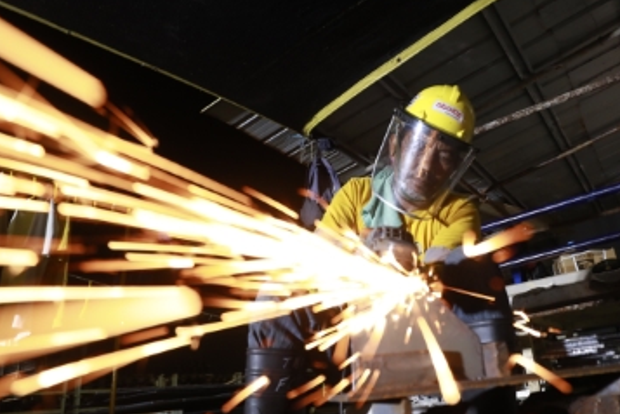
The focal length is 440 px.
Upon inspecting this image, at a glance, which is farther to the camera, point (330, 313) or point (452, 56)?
point (452, 56)

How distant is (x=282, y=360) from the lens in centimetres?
255

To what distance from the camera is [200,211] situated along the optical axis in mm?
7542

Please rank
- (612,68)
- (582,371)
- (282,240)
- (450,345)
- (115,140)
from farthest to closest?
(115,140)
(612,68)
(282,240)
(450,345)
(582,371)

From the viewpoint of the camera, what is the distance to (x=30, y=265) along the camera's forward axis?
473 centimetres

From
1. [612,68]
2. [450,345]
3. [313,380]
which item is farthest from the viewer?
[612,68]

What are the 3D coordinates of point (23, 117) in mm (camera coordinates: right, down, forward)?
(-3763, -1199, 6831)

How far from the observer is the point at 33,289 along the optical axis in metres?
4.73

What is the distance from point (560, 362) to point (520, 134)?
18.4 feet

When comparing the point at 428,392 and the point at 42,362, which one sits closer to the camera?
the point at 428,392

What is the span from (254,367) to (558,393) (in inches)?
65.1

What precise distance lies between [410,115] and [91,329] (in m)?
4.46

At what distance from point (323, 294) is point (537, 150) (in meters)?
6.36

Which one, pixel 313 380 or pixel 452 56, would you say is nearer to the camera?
pixel 313 380

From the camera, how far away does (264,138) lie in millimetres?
6298

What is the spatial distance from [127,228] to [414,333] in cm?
496

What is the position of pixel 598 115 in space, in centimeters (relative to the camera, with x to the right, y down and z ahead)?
(508, -163, 706)

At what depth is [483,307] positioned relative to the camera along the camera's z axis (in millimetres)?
2269

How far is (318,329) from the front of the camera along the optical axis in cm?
267

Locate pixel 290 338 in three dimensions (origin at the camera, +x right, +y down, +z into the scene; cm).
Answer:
(-9, 75, 258)

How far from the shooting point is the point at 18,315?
15.6 ft

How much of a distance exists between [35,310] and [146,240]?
5.66ft

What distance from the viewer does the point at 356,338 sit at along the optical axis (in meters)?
2.12
